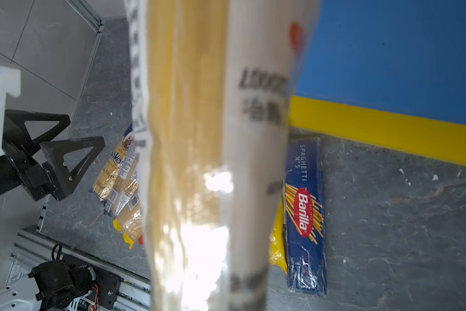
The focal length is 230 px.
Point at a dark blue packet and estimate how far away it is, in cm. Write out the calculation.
Pixel: (304, 195)
Endpoints: (285, 217), (323, 216)
Span in the image = √((323 - 285)² + (217 - 216)²) = 38 px
Real span ≈ 6.7 cm
Distance from the camera = focal length · real span / span in the image = 230 · 6.7 / 38 = 40.6 cm
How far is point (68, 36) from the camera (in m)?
0.791
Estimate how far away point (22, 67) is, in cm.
68.0
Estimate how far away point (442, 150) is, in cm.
40.0
